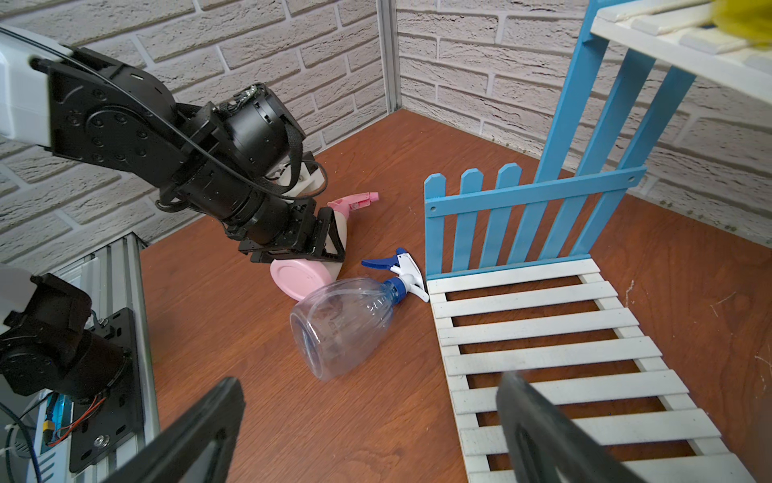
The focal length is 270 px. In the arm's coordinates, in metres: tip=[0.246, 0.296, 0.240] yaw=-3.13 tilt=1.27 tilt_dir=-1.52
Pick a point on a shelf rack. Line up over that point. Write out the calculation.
Shelf rack: at (543, 355)
Spot straight below the gripper: below the picture
Offset right in the picture ≈ 0.157 m
Offset up in the picture ≈ 0.098 m
Picture right, in the arm's axes = (cos(yaw), sin(yaw)) = (cos(-3.13), sin(-3.13)) = (-1.000, -0.012)
Picture up, in the arm's axes = (-sin(yaw), cos(yaw)) = (0.012, -1.000)
Move = offset right * picture right + offset up * picture up = 0.157 * (-1.000, -0.012) + 0.098 * (0.012, -1.000) = (-0.156, -0.100) m
New position = tip + move = (0.246, 0.296) + (-0.156, -0.100) = (0.090, 0.196) m
Distance to move = sqrt((-0.156)^2 + (-0.100)^2) = 0.185 m
Already lined up (within 0.02 m)? 0.185 >= 0.02, so no
